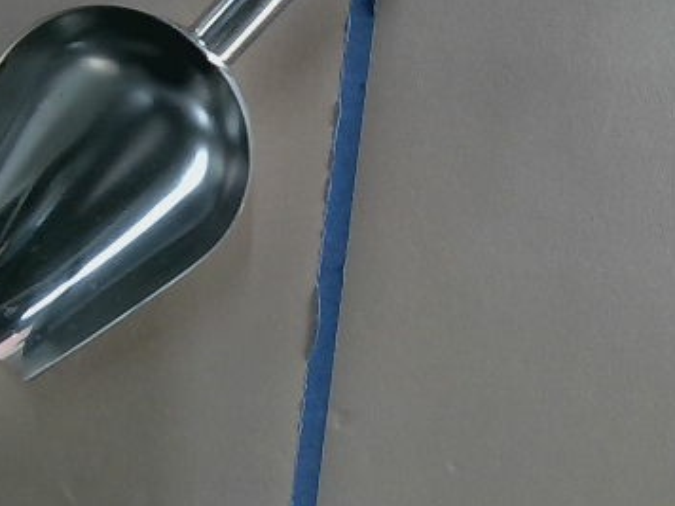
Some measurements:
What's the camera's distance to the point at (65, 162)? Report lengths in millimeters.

approximately 306 millimeters

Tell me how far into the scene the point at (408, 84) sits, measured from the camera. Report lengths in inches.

approximately 13.2 inches

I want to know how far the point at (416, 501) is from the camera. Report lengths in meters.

approximately 0.355 meters

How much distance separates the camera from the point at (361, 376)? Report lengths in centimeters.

approximately 34.9 centimeters

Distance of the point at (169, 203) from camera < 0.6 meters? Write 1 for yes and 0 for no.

1

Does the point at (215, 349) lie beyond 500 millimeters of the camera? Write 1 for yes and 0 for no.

0

